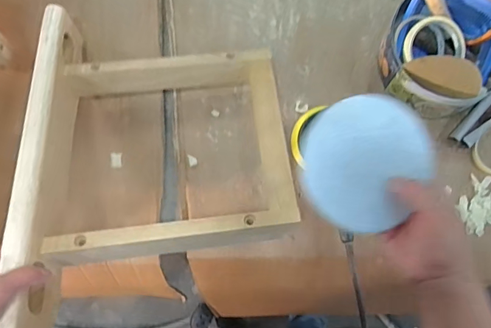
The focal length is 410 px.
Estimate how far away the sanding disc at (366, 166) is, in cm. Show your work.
Edge pixels: (368, 94), (368, 234)
True span ~ 12.5 cm
Apparent span = 234 - 94 = 140 px
Depth = focal length * true span / apparent span = 410 * 12.5 / 140 = 36.6 cm
